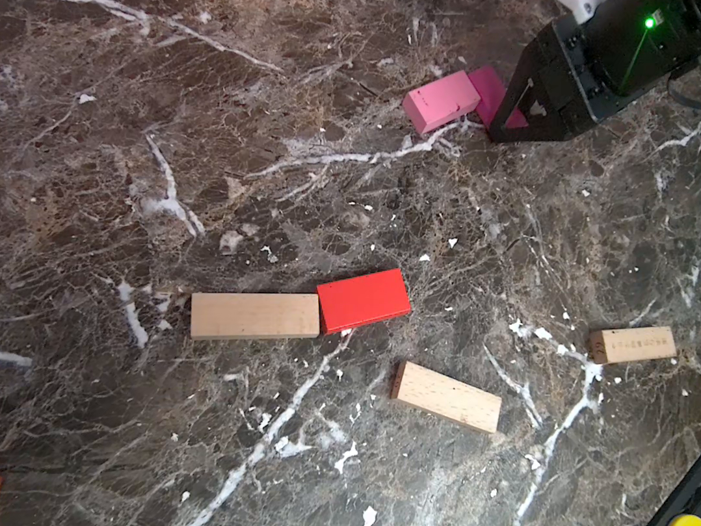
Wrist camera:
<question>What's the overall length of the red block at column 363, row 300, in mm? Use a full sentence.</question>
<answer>The length of the red block at column 363, row 300 is about 60 mm.</answer>
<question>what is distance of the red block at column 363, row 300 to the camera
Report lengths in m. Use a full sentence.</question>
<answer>The z-distance from the camera to the red block at column 363, row 300 is 0.292 m.</answer>
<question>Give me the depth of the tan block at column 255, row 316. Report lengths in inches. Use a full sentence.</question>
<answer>Along the camera's viewing axis, the tan block at column 255, row 316 is 10.5 in out.</answer>
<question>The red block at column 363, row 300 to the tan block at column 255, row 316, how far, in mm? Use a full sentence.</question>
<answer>In the real scene, the red block at column 363, row 300 and the tan block at column 255, row 316 are separated by 69 mm, point to point.</answer>
